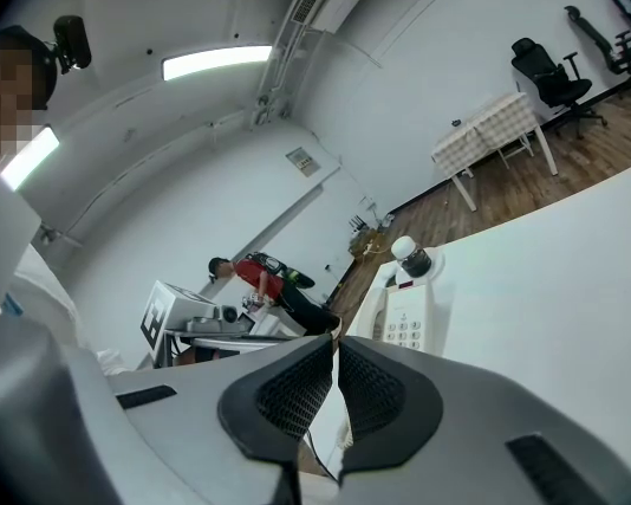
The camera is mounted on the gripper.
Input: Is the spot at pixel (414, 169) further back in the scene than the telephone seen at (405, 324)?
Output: Yes.
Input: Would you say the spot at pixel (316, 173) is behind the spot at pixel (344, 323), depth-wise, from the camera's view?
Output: Yes.
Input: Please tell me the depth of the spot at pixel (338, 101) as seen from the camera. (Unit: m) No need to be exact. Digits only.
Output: 2.5
